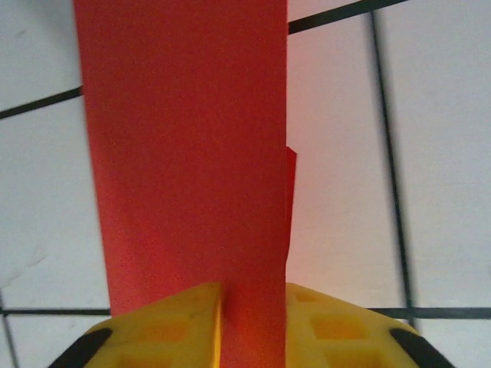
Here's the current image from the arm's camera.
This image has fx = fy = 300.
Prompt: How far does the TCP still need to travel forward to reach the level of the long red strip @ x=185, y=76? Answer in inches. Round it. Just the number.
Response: 2

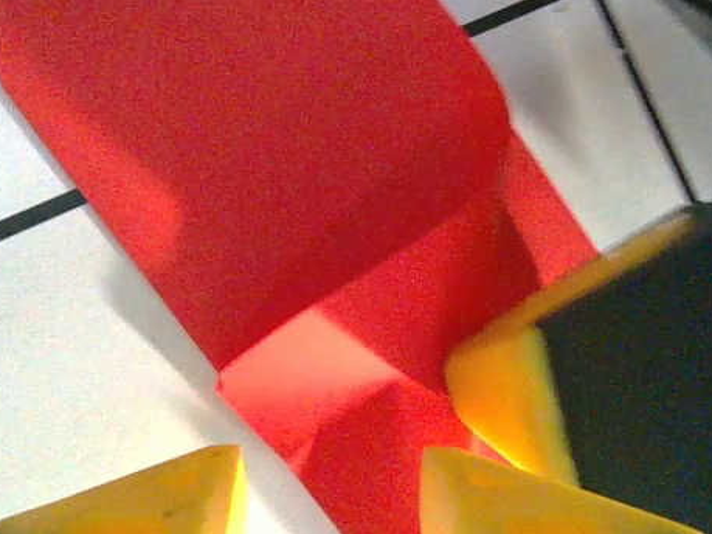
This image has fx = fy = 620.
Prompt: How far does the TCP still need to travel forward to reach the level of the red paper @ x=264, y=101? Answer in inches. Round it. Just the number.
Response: 3

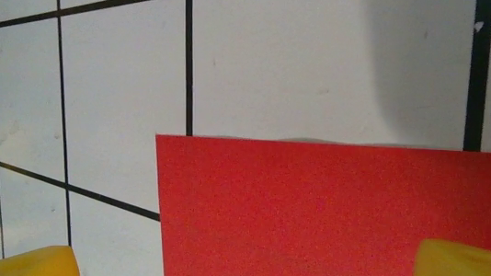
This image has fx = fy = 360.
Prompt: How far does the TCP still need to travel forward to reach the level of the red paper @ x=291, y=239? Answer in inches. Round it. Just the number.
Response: 1

